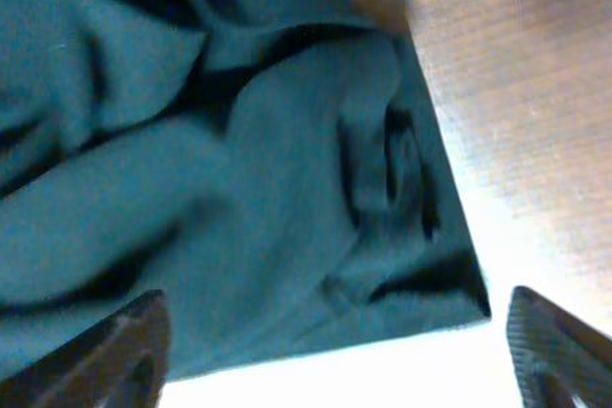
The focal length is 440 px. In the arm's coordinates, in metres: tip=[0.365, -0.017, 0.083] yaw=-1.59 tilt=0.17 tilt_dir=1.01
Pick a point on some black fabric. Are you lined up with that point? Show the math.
Black fabric: pixel (175, 140)
Where the gripper would land: (368, 179)
Error right in the image: about -0.079 m
Error up in the image: about 0.013 m
Image right, in the arm's axes = (cos(yaw), sin(yaw)) = (cos(-1.59), sin(-1.59)) = (-0.019, -1.000)
Image up, in the arm's axes = (-sin(yaw), cos(yaw)) = (1.000, -0.019)
Move = error right * image right + error up * image up = -0.079 * (-0.019, -1.000) + 0.013 * (1.000, -0.019) = (0.015, 0.079) m
Goal = tip + move = (0.365, -0.017) + (0.015, 0.079) = (0.380, 0.062) m
Distance to move = sqrt(0.015^2 + 0.079^2) = 0.080 m
Lined up (within 0.02 m)? 0.080 >= 0.02, so no
